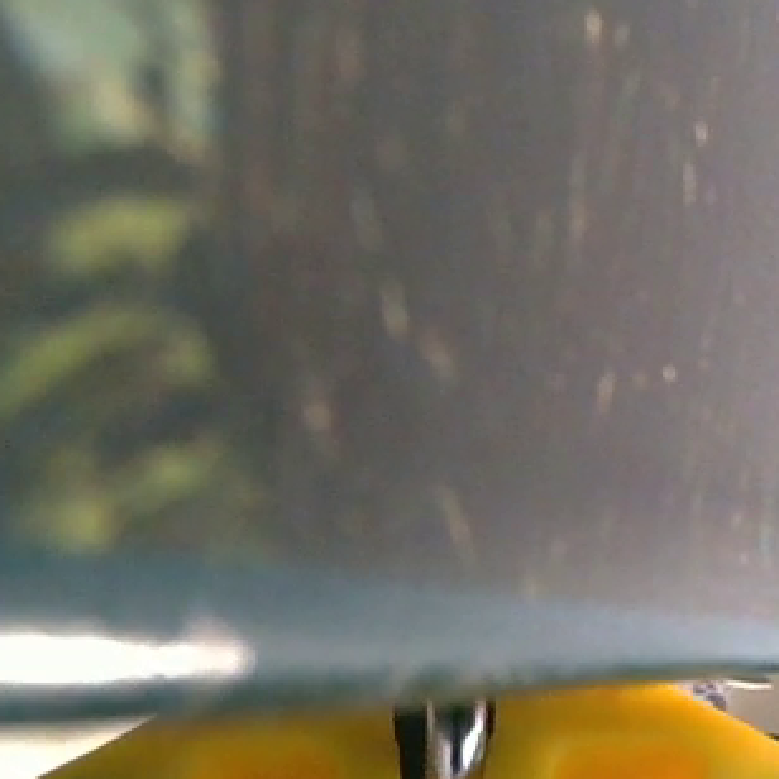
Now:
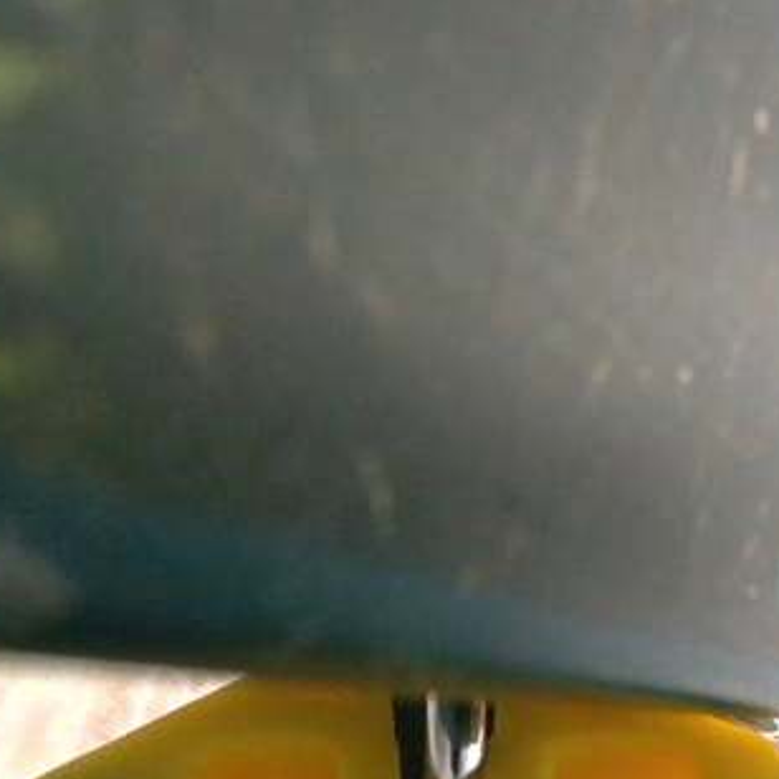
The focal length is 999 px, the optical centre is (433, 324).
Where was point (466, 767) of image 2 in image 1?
moved
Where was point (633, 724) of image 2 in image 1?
moved
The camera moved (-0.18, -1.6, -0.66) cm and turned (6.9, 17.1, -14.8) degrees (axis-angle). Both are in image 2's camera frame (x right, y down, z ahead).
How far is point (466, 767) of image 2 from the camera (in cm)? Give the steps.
Same point in image 1: it moved, so can't triangulate
Depth ≈ 6.8 cm
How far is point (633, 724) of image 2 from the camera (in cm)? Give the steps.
Same point in image 1: it moved, so can't triangulate
Depth ≈ 7.2 cm
